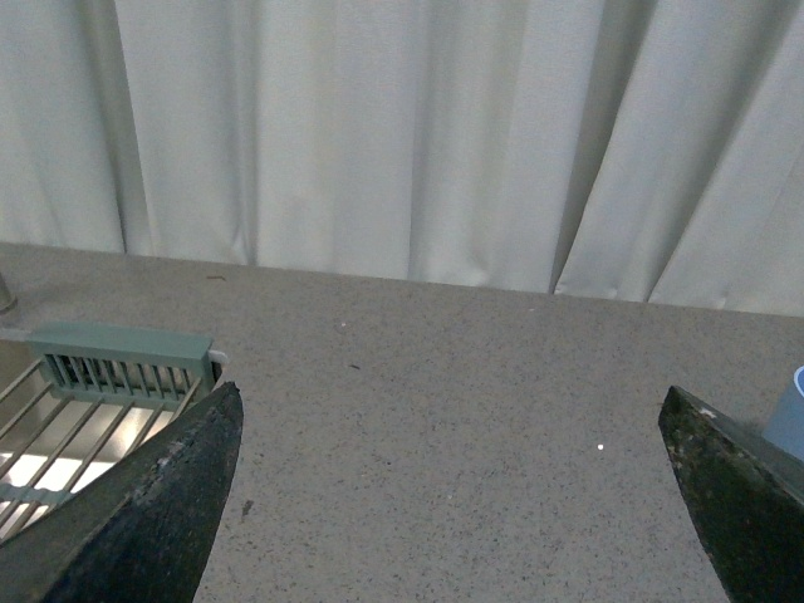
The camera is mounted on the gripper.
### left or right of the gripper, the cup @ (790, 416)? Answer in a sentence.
Aligning the TCP with the cup @ (790, 416) requires a shift to the right.

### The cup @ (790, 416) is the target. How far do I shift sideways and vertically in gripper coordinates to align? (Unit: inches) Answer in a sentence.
The in-plane displacement from the gripper axis to the cup @ (790, 416) amounts to 11.4 inches right and 7.7 inches down.

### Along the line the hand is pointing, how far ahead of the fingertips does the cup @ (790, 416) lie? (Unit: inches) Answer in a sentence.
Projected onto the approach axis, the distance from the fingertips to the cup @ (790, 416) comes to 8.2 inches.

